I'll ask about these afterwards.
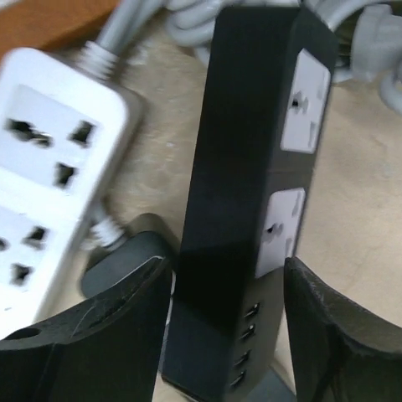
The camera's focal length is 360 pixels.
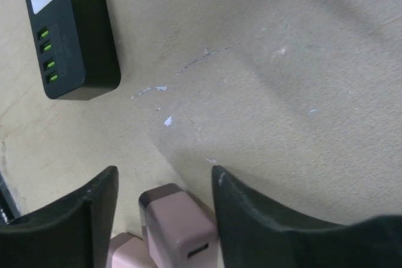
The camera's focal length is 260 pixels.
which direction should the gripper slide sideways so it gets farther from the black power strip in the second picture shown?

Right

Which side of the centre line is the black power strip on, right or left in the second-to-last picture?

Right

